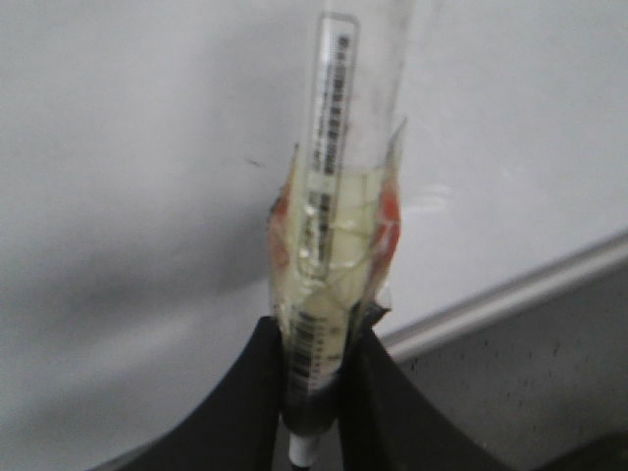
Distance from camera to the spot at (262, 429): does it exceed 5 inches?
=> no
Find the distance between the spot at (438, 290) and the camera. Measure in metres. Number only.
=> 0.198
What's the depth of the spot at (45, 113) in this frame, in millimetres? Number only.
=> 119
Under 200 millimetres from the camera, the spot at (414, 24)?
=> yes
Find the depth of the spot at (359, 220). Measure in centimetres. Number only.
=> 7.9
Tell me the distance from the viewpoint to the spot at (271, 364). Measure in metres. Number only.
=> 0.089
